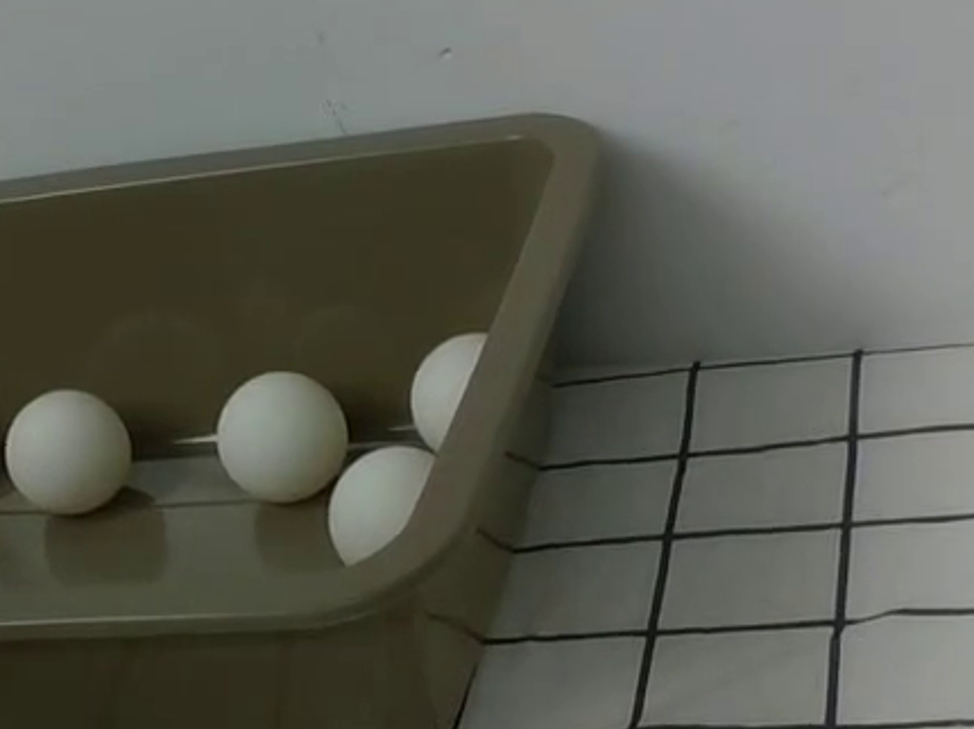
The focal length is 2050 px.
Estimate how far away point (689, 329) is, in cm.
63.5
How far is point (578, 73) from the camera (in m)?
0.59
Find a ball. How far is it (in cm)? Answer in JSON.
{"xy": [284, 426], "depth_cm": 61.2}
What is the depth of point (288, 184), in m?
0.62
